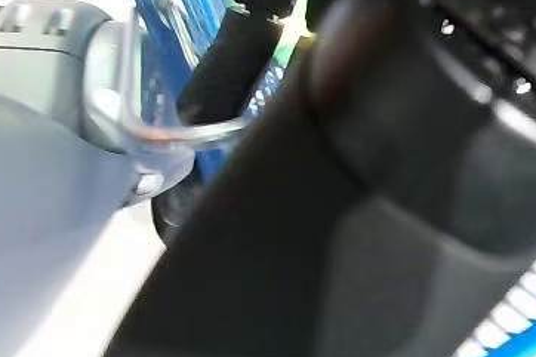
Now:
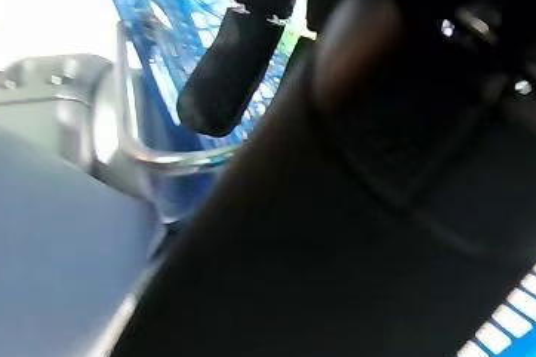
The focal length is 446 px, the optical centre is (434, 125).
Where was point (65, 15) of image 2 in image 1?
[121, 4]
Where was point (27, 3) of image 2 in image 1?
out of view
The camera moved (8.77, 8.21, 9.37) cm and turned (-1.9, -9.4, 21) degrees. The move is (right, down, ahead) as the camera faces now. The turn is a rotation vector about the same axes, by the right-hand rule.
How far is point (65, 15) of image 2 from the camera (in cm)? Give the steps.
Same point in image 1: (121, 4)
Lens distortion: small
Corrected for the turn = (121, 4) rotated by (1.9, 9.4, -21) degrees = (195, 98)
Disparity in x = 195 − 65 = 130 px
Pixels from centre = 195 − 434 = -239 px
Depth = (focal length × move right − pixels from centre × move ahead) ÷ disparity = (446 × 8.77 − (-239) × 9.37) ÷ 130 = (3911.42 − (-2239.43)) ÷ 130 = 6150.85 ÷ 130 = 47.3 cm
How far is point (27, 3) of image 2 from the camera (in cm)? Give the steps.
Same point in image 1: out of view, so can't triangulate
Depth by eye ≈ 46.0 cm
